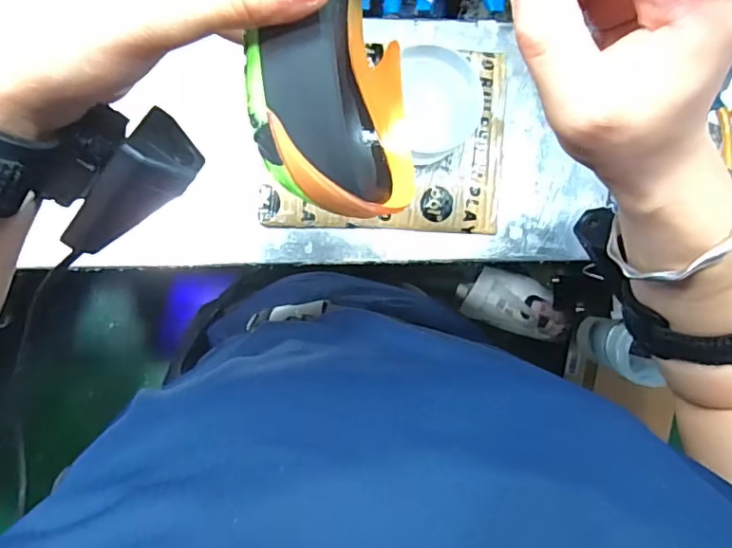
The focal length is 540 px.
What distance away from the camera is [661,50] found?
0.525 feet

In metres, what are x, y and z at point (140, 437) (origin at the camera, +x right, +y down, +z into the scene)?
(-0.076, 0.055, 0.183)

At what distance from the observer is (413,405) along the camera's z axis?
0.643 feet

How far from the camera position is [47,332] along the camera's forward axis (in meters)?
1.235

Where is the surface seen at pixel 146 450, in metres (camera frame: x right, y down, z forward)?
(-0.071, 0.057, 0.176)

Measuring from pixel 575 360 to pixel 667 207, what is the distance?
1163 millimetres

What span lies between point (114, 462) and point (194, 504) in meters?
0.042

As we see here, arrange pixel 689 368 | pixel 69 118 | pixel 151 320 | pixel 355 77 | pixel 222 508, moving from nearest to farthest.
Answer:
1. pixel 222 508
2. pixel 69 118
3. pixel 355 77
4. pixel 689 368
5. pixel 151 320

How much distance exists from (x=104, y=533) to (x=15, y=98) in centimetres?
13.3

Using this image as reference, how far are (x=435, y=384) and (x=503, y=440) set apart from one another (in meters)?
0.039

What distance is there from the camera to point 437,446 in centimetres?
17.7

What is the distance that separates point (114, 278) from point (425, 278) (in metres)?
0.745

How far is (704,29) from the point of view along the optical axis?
0.506ft

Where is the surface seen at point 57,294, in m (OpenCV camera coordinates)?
(-0.699, 0.047, 1.233)

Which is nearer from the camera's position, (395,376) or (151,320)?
(395,376)

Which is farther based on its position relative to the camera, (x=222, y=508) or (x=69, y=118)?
(x=69, y=118)

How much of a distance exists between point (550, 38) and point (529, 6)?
0.012 m

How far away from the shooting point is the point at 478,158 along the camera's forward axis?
0.530 metres

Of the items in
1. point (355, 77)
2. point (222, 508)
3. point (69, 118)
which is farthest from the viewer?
point (355, 77)

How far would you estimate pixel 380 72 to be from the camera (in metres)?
0.242

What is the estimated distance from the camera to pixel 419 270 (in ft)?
4.408

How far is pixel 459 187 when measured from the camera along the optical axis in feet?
1.743
